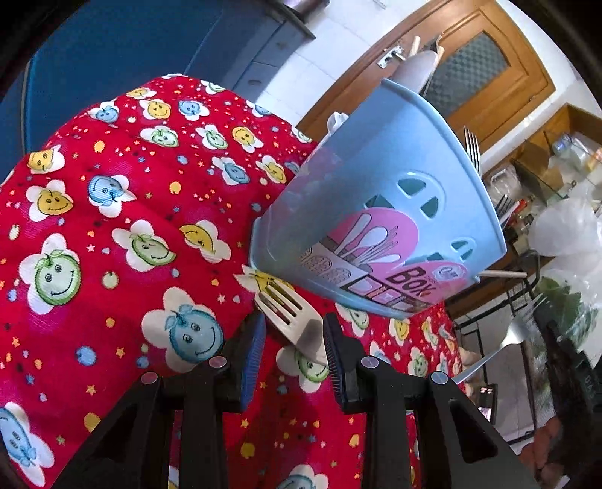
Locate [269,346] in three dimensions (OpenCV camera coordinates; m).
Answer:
(-0.014, 0.047, 0.117)

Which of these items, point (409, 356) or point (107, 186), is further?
point (409, 356)

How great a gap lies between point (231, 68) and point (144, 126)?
746 mm

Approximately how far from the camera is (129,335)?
0.249 ft

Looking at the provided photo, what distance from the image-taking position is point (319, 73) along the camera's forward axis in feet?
3.14

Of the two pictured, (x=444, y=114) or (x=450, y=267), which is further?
(x=444, y=114)

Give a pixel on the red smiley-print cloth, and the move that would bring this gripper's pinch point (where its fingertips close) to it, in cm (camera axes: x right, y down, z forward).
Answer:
[112, 233], offset (-9.6, -4.7, -3.7)

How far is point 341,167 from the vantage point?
102mm

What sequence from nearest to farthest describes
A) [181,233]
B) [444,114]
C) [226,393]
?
1. [226,393]
2. [181,233]
3. [444,114]

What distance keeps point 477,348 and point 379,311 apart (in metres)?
0.60

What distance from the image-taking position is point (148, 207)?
127 mm

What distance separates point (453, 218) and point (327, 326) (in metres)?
0.09

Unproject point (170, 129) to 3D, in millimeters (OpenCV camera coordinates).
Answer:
(-116, -118, 168)

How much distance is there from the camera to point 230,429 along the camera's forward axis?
0.09 meters

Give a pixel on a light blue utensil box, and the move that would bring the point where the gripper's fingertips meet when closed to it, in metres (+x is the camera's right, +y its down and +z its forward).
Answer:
(380, 229), offset (0.044, -0.049, -0.016)

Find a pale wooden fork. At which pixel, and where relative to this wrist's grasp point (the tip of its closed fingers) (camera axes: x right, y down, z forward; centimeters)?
[289,320], offset (-0.3, -0.1, -0.6)

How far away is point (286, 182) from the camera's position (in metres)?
0.24

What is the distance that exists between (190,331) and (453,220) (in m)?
0.14

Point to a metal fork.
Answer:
(500, 345)

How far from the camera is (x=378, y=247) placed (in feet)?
0.41

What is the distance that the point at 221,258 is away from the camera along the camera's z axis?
141mm
